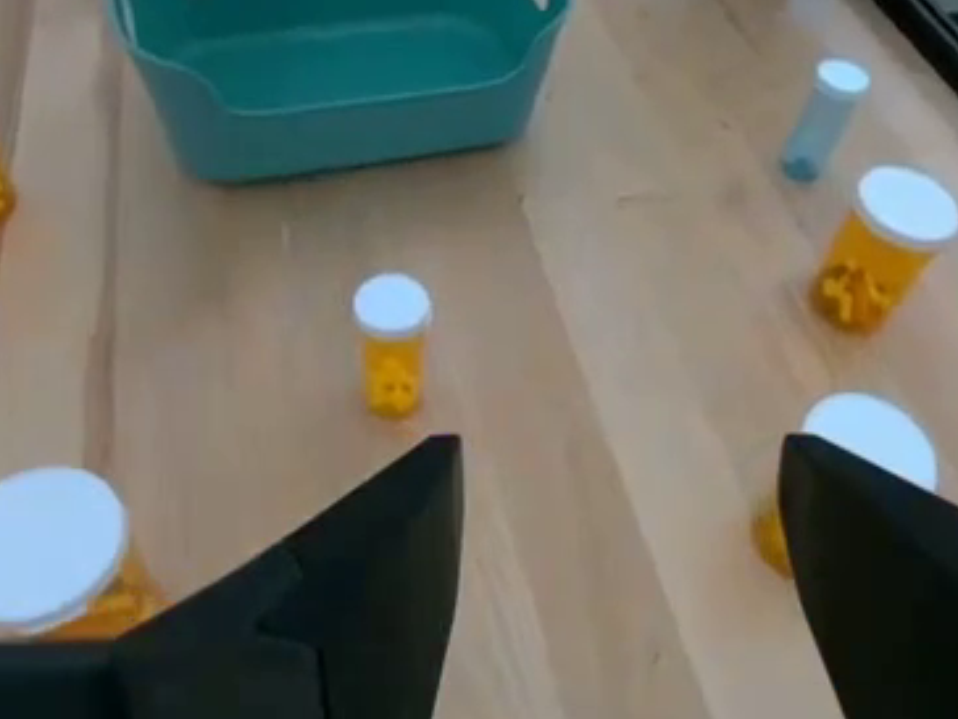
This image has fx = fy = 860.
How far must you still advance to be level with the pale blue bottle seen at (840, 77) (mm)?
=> 342
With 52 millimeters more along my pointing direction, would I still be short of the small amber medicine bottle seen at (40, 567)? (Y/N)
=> Y
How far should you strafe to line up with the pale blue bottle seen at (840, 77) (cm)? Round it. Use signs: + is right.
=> 14
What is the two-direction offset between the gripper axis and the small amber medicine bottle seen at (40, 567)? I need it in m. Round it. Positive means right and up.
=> (-0.14, -0.08)
